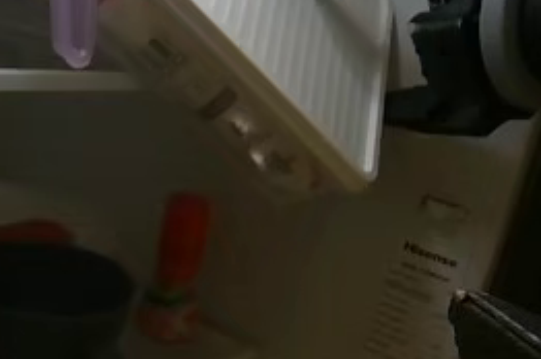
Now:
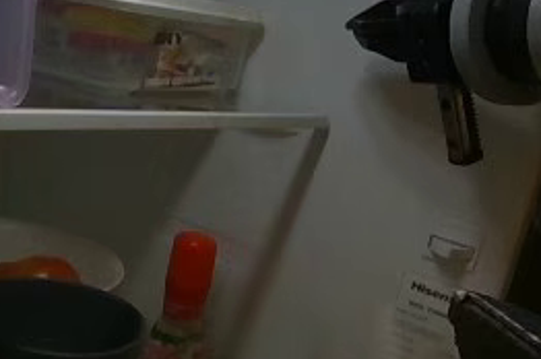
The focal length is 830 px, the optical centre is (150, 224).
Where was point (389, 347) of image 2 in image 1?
[380, 310]
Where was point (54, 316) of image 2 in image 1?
[47, 280]
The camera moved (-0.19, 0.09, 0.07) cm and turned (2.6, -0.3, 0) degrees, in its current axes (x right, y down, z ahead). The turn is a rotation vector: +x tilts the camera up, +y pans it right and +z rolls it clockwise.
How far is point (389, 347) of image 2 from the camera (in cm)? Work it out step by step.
Match in image 1: (380, 310)
Lens distortion: small
With the camera's turn undone = (380, 310) rotated by (-2.6, 0.3, 0) degrees = (386, 348)
Shift in x = 386 − 389 = -3 px, too small to triangulate
Depth by eye ≈ 47.2 cm
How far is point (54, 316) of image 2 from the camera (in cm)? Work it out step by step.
Match in image 1: (47, 280)
Lens distortion: small
With the camera's turn undone = (47, 280) rotated by (-2.6, 0.3, 0) degrees = (51, 318)
Shift in x = 51 − 54 = -3 px, too small to triangulate
Depth by eye ≈ 45.3 cm
